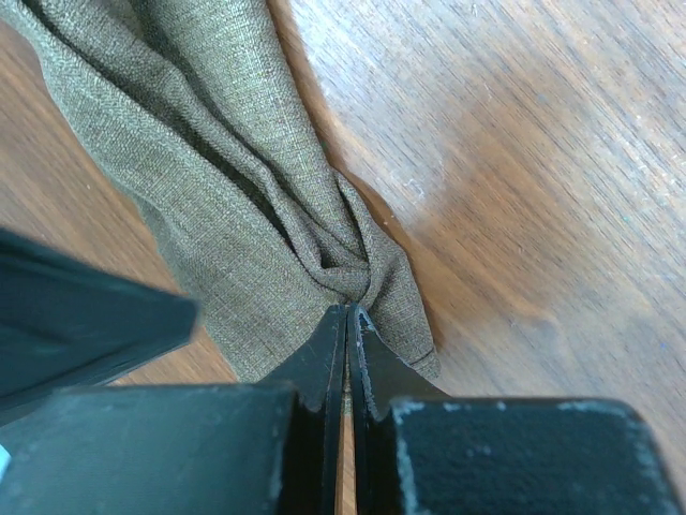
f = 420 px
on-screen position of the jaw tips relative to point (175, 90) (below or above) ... below
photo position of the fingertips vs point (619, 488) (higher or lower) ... higher
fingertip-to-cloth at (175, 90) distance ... 4.1 inches
